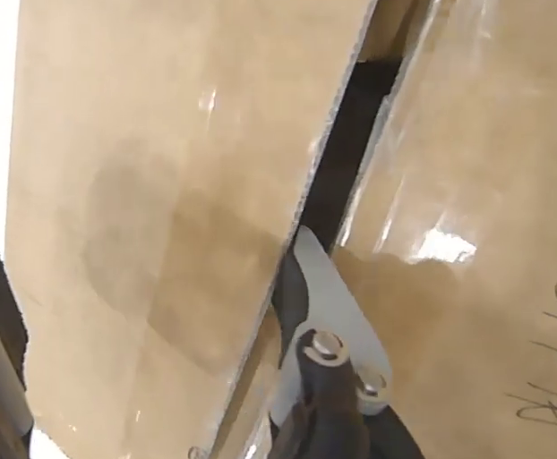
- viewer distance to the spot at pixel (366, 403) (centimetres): 9
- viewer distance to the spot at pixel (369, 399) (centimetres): 9
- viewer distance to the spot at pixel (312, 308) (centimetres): 11
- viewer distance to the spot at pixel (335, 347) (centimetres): 10
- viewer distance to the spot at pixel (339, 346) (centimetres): 10
